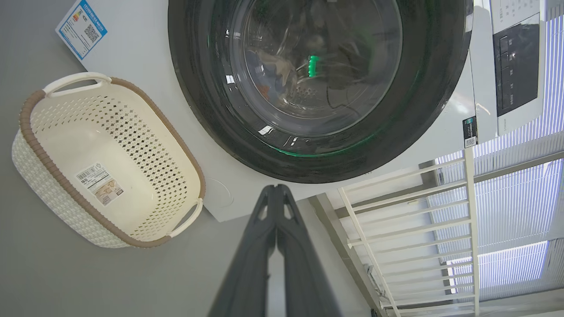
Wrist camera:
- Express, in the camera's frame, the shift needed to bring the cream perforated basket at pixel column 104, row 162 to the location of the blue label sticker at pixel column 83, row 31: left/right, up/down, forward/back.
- Left 21 mm, up 254 mm, back 38 mm
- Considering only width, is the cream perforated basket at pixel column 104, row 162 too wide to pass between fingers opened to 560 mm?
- No
